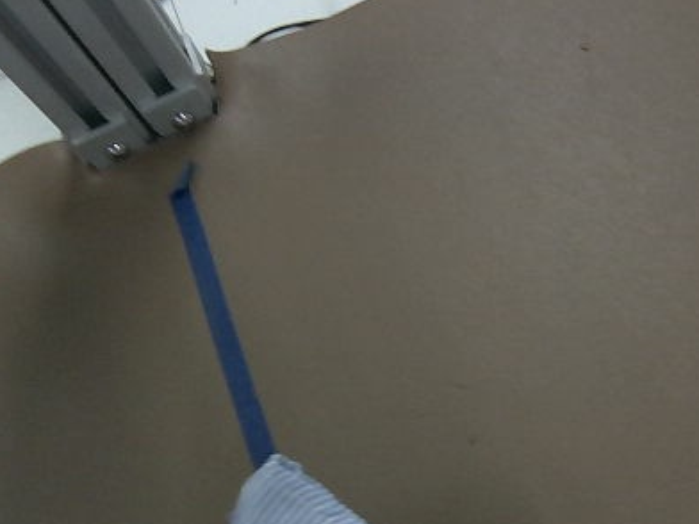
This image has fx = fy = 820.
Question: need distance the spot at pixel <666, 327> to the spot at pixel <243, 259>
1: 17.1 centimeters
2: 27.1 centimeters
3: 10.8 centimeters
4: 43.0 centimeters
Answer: 1

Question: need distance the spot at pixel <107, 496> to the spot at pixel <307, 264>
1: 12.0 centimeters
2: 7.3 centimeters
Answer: 1

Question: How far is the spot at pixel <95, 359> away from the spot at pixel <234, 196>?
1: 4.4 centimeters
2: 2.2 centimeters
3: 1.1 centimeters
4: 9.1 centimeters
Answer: 4

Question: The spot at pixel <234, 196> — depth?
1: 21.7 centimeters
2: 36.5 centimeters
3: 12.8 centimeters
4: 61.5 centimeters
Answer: 2

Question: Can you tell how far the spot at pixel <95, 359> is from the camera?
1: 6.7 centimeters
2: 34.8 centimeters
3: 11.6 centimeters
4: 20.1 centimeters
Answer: 2

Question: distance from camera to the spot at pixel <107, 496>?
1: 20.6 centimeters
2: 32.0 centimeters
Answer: 2

